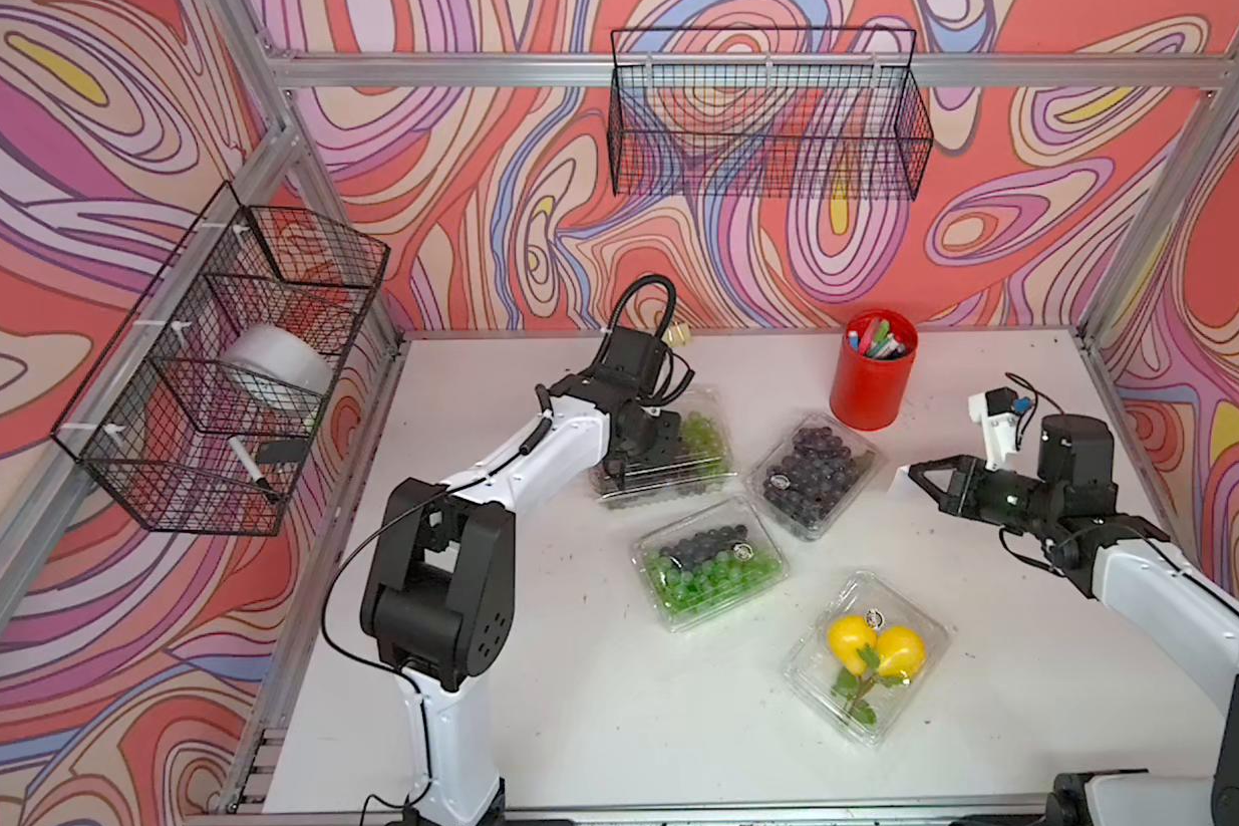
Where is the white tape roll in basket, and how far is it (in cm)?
(282, 355), 75.4 cm
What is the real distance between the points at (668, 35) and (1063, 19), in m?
0.48
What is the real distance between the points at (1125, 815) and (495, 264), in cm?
104.5
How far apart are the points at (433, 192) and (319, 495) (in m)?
0.47
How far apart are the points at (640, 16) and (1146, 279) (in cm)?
83.7
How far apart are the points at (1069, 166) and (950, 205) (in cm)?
16.4
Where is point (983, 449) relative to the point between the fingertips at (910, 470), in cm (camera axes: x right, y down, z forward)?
5.6, -3.0, -8.2
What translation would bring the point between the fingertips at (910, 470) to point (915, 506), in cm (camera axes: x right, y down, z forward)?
4.9, 6.4, 15.5
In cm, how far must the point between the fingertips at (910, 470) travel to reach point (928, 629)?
18.6
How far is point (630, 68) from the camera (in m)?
0.89
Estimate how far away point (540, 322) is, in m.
1.25
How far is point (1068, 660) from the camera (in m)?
0.88
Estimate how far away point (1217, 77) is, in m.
0.92
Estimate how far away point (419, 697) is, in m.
0.55
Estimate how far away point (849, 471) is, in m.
0.99
